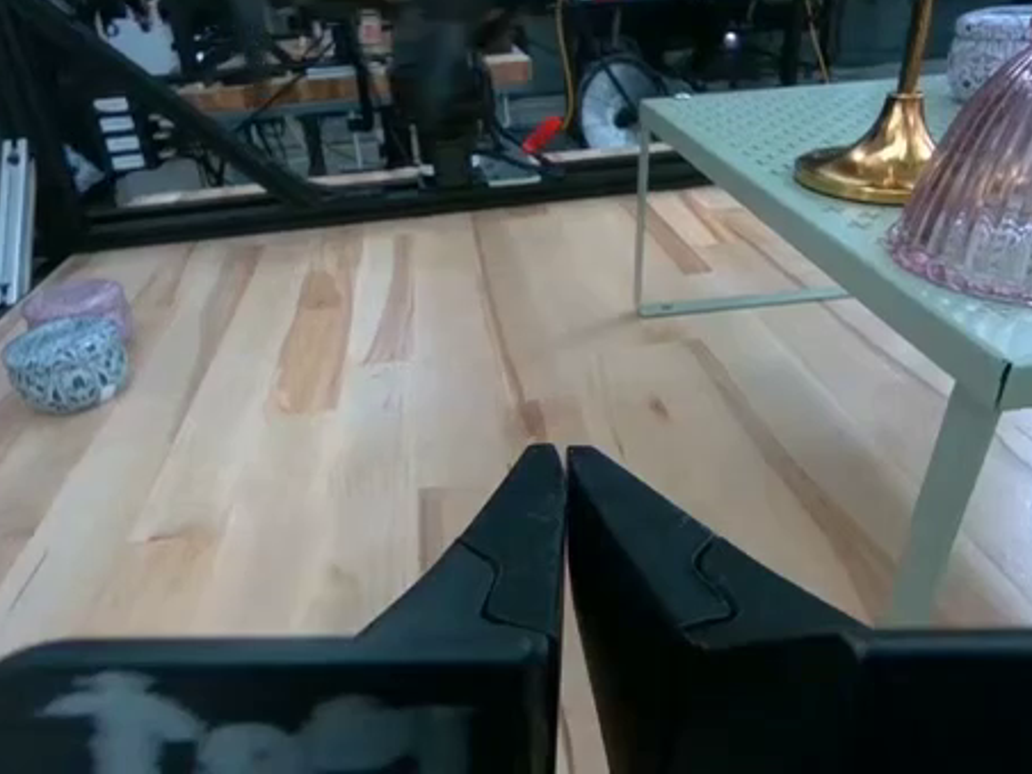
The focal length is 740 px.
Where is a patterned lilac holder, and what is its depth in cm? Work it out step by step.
Position in the image: (81, 297)
Edge pixels: (29, 299), (128, 311)
Apparent span = sqrt((128 - 29)^2 + (311 - 299)^2) = 100 px
True span: about 6.8 cm
Distance from the camera = focal length * true span / apparent span = 740 * 6.8 / 100 = 50.3 cm
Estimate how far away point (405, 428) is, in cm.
39.7
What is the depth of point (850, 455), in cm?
35.0
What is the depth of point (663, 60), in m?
3.534
